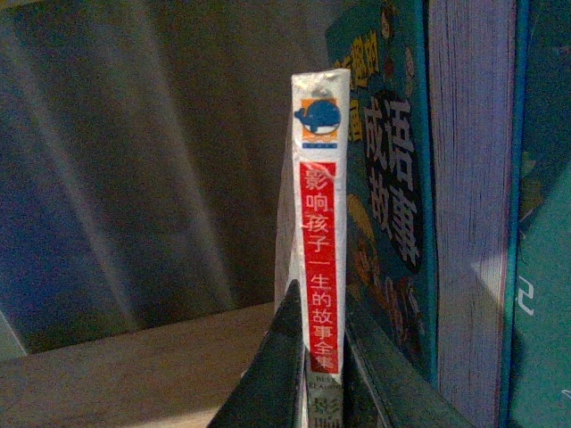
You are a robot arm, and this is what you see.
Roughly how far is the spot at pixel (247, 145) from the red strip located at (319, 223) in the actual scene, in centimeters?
37.8 centimeters
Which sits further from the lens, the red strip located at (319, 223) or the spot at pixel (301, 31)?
the spot at pixel (301, 31)
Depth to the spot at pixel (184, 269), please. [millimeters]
477 millimeters
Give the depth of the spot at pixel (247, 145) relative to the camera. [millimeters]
432 millimeters
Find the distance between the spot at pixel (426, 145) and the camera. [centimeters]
13.8 centimeters
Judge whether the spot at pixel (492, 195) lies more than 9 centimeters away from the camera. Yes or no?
yes
